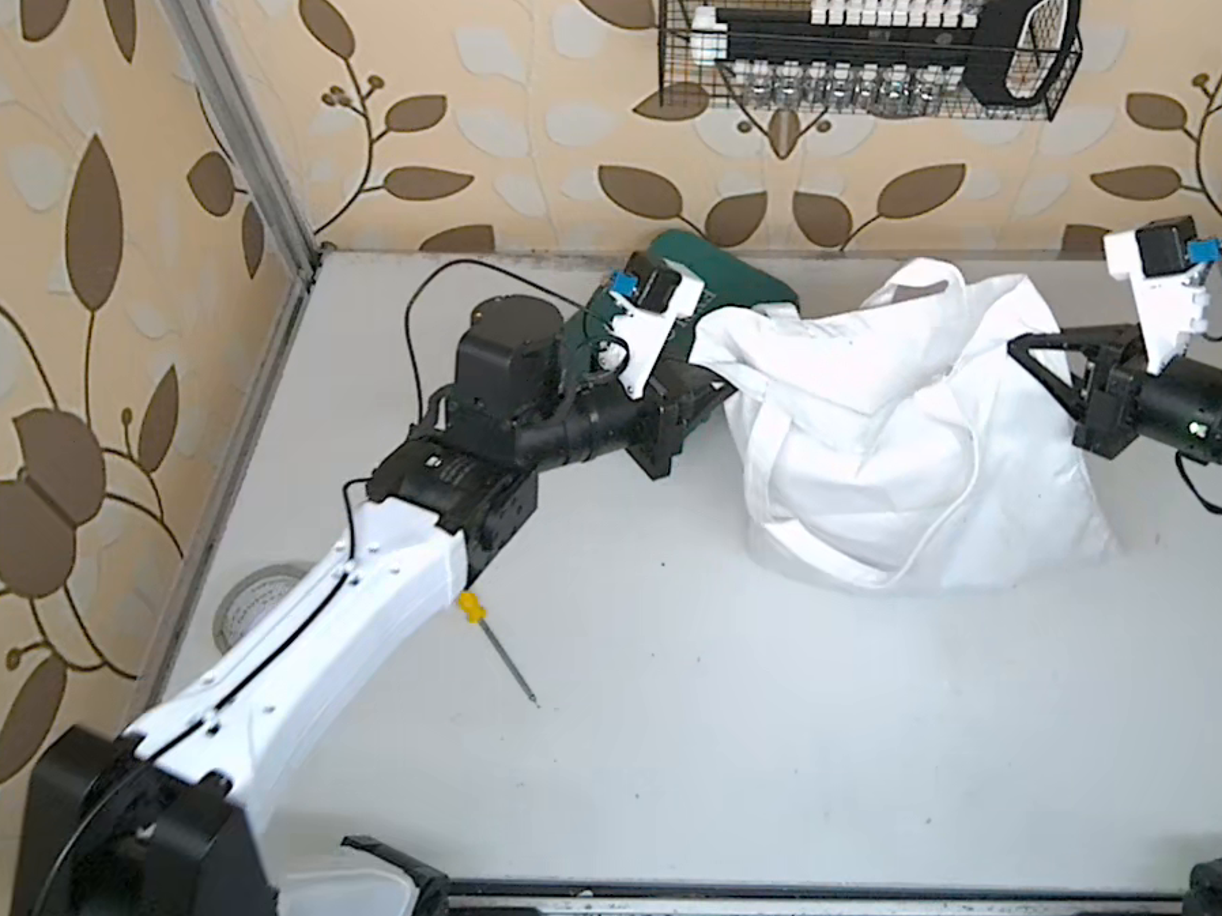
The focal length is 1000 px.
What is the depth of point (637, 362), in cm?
67.3
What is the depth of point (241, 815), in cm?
41.9
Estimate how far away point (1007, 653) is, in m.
0.927
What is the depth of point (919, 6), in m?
0.827
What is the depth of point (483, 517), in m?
0.573
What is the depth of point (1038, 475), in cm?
74.2
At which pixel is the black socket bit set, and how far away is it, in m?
(1014, 41), 0.852 m
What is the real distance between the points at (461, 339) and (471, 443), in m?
0.070
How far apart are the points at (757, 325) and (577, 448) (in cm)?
17.5
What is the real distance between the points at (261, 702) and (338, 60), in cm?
78.6
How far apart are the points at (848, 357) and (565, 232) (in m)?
0.576
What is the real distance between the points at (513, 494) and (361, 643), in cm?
12.9
